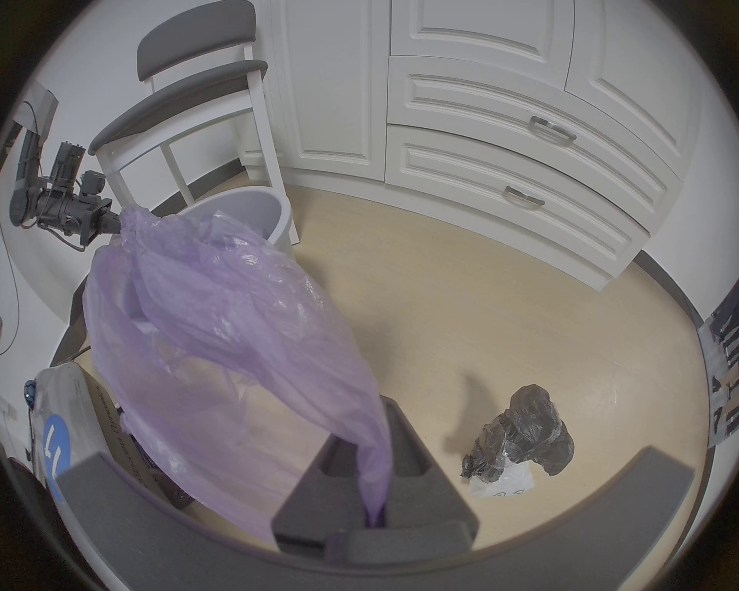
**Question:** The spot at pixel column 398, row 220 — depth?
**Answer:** 23.3 inches

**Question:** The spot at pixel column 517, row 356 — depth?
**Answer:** 12.9 inches

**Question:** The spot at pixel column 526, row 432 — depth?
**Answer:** 5.8 inches

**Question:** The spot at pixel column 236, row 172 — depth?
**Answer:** 37.2 inches

